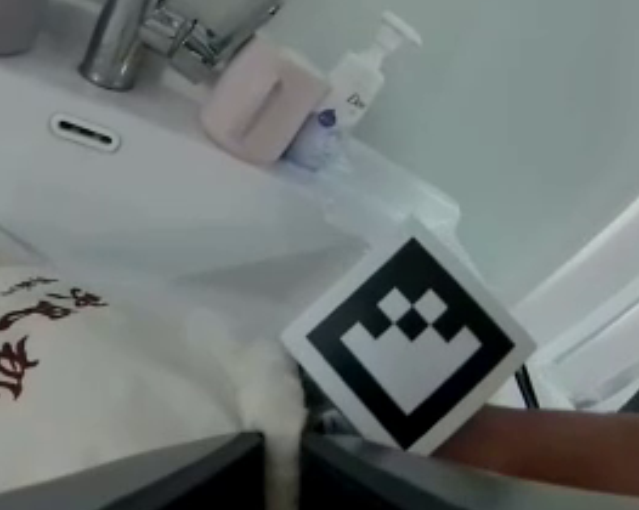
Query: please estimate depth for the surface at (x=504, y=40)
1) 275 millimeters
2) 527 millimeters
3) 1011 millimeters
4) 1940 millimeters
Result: 2
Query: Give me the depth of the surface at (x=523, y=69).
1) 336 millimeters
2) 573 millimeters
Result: 2
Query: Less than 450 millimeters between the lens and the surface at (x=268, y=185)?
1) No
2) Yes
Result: 2
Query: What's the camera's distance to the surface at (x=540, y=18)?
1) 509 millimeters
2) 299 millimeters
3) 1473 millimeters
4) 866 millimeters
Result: 1
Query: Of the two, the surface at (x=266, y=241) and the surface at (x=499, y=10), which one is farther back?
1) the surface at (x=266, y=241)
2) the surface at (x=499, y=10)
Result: 2
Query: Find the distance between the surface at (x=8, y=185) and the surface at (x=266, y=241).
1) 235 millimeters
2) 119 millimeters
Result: 1
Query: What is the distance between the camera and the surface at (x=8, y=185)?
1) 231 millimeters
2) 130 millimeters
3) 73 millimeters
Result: 1
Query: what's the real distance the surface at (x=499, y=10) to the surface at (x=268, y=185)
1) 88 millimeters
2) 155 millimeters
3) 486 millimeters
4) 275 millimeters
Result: 3
